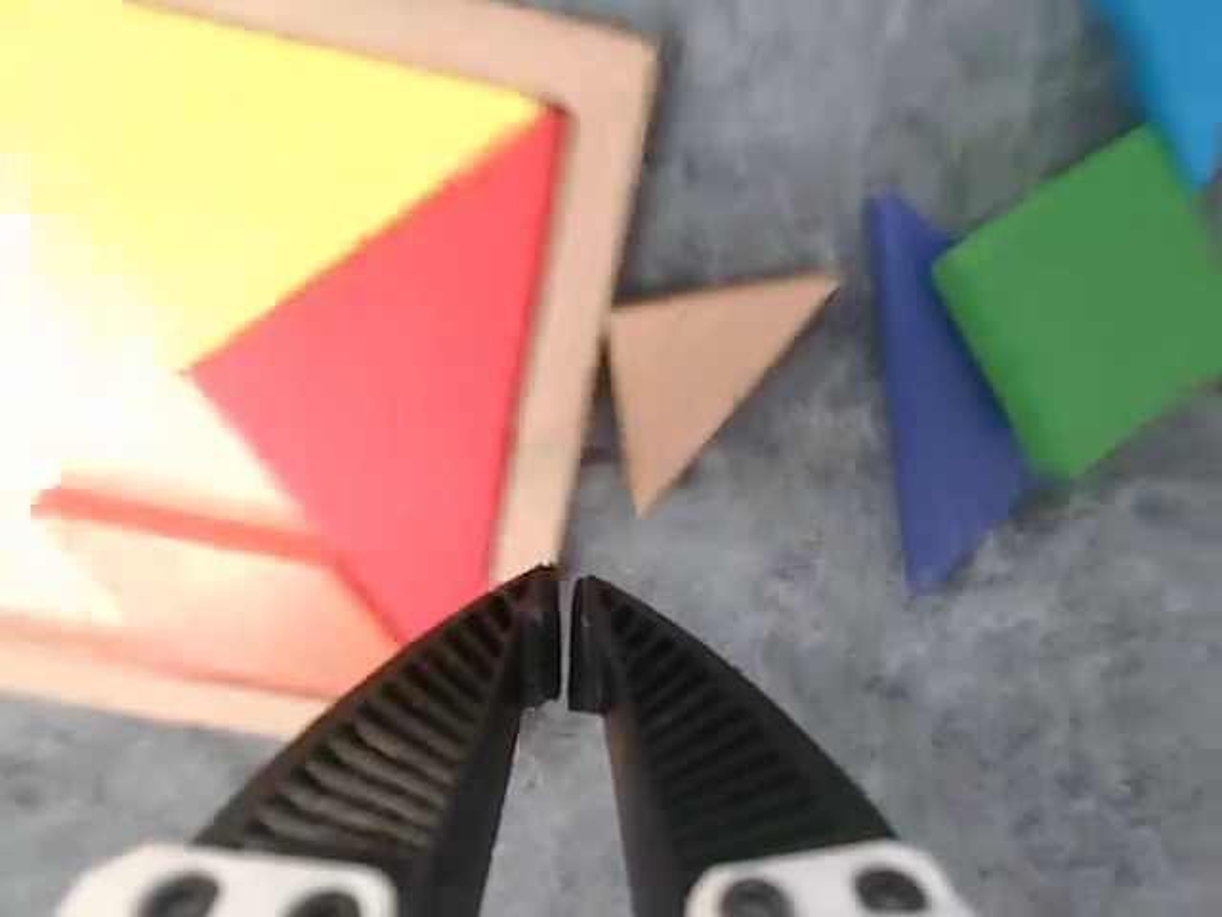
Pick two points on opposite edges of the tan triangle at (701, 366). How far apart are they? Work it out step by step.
Physical size: about 2.3 cm
Edges: (629, 304), (742, 401)
Size in pixels = sqrt((742 - 629)^2 + (401 - 304)^2) = 149 px
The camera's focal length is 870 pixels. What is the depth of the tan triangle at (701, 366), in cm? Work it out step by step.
Depth = focal length * physical size / size in pixels = 870 * 2.3 / 149 = 13.4 cm
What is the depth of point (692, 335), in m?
0.131
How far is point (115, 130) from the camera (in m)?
0.123
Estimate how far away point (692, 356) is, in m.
0.132
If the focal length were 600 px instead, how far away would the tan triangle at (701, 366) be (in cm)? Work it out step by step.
Depth = focal length * physical size / size in pixels = 600 * 2.3 / 149 = 9.3 cm
